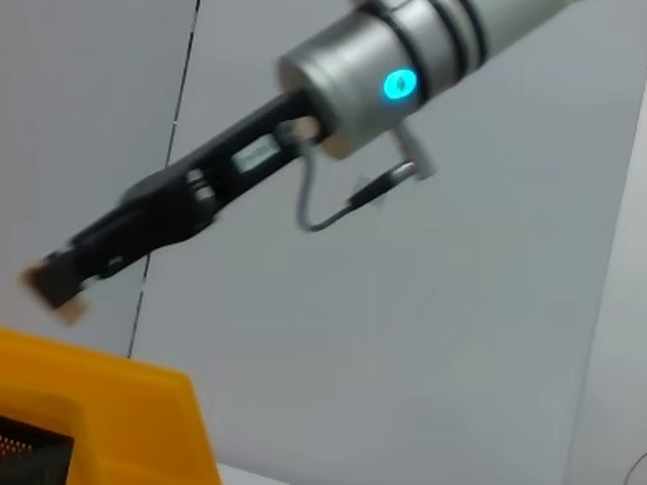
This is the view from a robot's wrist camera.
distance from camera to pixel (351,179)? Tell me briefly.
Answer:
Estimated at 0.921m.
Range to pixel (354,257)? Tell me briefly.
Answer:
Maybe 0.919m.
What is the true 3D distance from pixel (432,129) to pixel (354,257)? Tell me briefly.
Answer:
Roughly 0.134m.
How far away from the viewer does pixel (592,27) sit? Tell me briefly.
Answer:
Estimated at 0.876m.
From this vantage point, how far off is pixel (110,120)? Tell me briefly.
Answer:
Around 0.853m.
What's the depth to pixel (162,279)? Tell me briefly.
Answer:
0.959m from the camera.
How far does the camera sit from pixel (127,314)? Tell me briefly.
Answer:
Roughly 0.947m.
